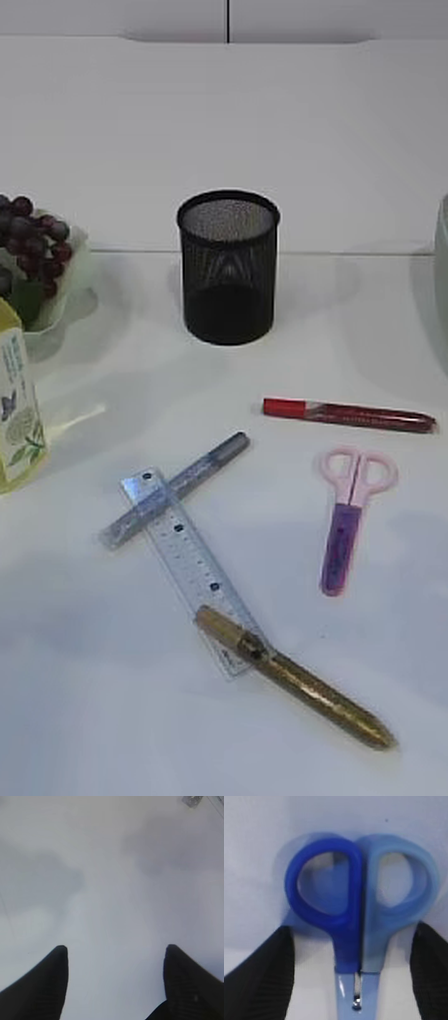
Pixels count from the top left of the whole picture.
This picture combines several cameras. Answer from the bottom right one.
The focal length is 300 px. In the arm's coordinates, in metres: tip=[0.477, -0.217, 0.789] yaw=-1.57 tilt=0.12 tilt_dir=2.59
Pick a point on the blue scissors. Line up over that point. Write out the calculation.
Blue scissors: at (359, 919)
Where the gripper would land: (351, 933)
Gap right in the image: about 0.003 m
Gap up in the image: about 0.012 m
Image right, in the arm's axes = (cos(yaw), sin(yaw)) = (cos(-1.57), sin(-1.57)) = (0.001, -1.000)
Image up, in the arm's axes = (-sin(yaw), cos(yaw)) = (1.000, 0.001)
Move = gap right * image right + gap up * image up = 0.003 * (0.001, -1.000) + 0.012 * (1.000, 0.001) = (0.012, -0.003) m
Goal = tip + move = (0.477, -0.217) + (0.012, -0.003) = (0.489, -0.220) m
Distance to move = sqrt(0.012^2 + (-0.003)^2) = 0.012 m
Lined up before moving (within 0.02 m)? 0.012 < 0.02, so yes
